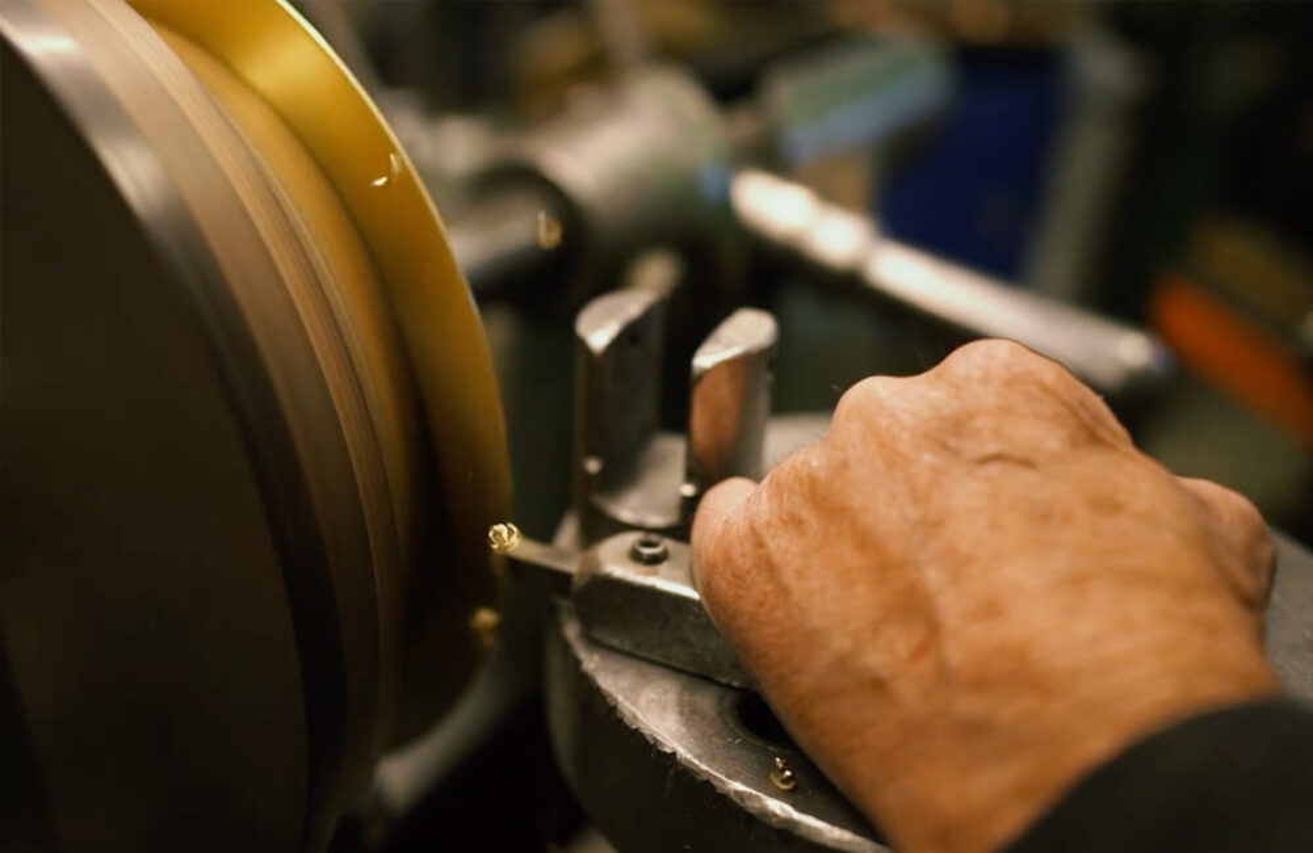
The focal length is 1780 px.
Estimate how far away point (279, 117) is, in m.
0.38
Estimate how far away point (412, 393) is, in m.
0.39
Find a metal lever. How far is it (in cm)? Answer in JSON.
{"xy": [947, 288], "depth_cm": 60.4}
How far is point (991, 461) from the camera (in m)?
0.34
